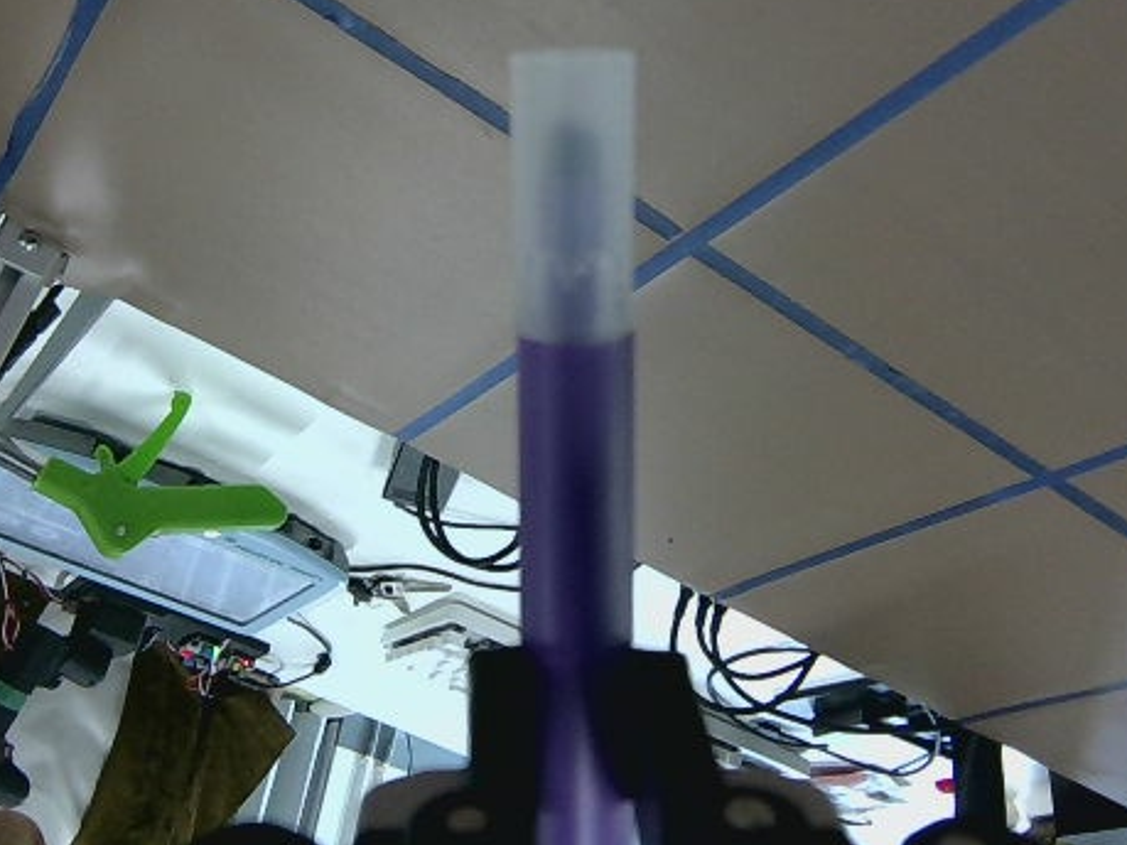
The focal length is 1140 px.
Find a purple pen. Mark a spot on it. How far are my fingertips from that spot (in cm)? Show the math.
Where the fingertips would meet: pixel (589, 711), depth ≈ 16.0 cm
Purple pen: pixel (570, 94), depth ≈ 14.1 cm
Ahead = object depth − fingertip depth = 14.1 − 16.0 = -1.9 cm
Right of the fingertips ≈ -0.4 cm
Down from the fingertips ≈ -8.4 cm
Total distance = √(ahead² + right² + down²) = √((-1.9)² + (-0.4)² + (-8.4)²) = 8.6 cm
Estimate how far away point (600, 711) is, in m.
0.147
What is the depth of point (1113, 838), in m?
0.974
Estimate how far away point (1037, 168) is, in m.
0.412
